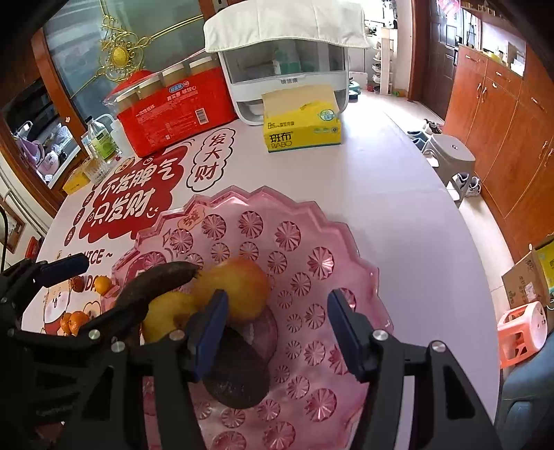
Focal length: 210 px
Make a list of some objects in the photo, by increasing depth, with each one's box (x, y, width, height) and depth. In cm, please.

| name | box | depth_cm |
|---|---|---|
| pink plastic fruit tray | [112, 187, 281, 263] | 12.5 |
| dark green avocado | [203, 327, 67, 82] | 12.9 |
| yellow pear | [142, 291, 55, 52] | 15.7 |
| red yellow apple | [192, 258, 78, 65] | 16.2 |
| small orange tangerine | [94, 276, 18, 19] | 23.5 |
| yellow tissue box | [262, 85, 79, 67] | 31.3 |

